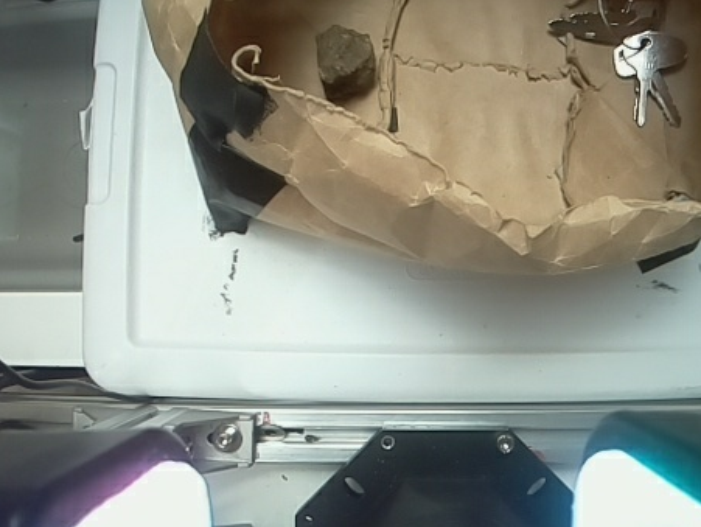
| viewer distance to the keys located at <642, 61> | 0.276 m |
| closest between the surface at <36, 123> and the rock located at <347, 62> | the rock located at <347, 62> |
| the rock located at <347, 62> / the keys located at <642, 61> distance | 0.166 m |
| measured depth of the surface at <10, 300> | 0.305 m |
